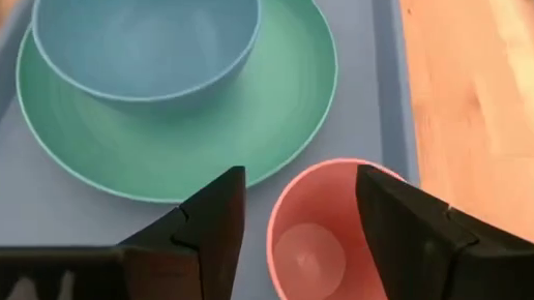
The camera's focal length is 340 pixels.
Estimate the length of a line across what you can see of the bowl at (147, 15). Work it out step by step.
Actual span ≈ 14.7 cm
Edges: (32, 19), (259, 19)
Span in pixels = 259 - 32 = 227 px
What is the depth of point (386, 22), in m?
0.338
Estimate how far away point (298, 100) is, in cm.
29.0
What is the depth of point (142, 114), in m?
0.218
